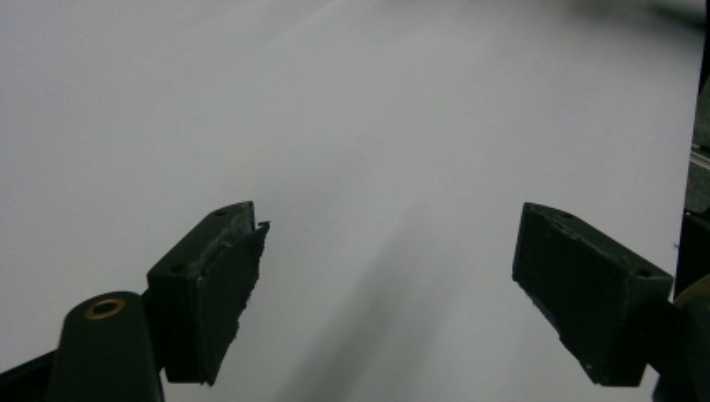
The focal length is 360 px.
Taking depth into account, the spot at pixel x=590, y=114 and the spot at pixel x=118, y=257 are 0.311 m apart.
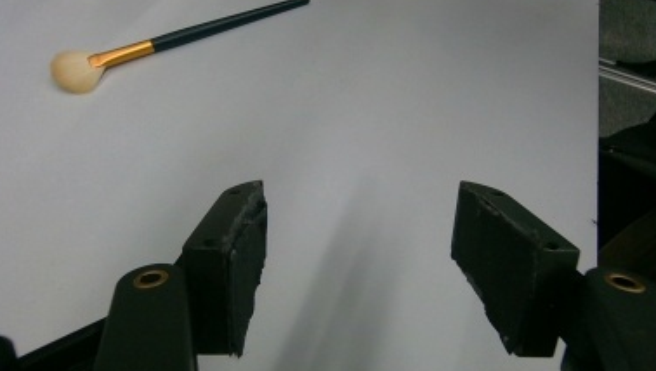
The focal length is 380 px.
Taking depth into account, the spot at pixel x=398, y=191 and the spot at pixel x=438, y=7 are 0.160 m apart.
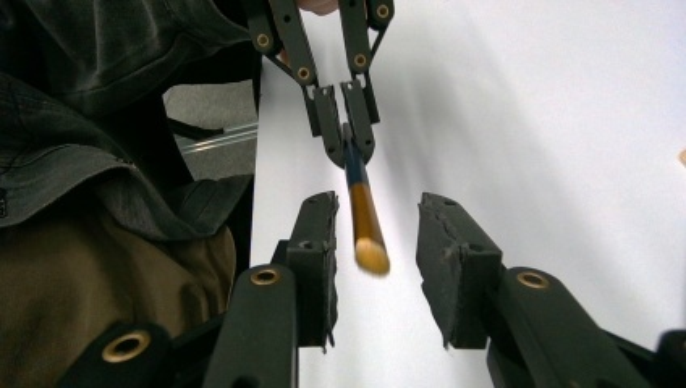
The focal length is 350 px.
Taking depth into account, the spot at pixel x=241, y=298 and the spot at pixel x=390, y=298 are 0.150 m apart.
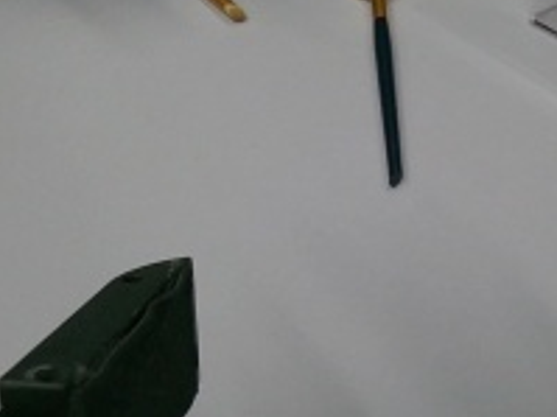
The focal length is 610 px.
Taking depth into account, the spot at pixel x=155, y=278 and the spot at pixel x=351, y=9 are 0.250 m apart.
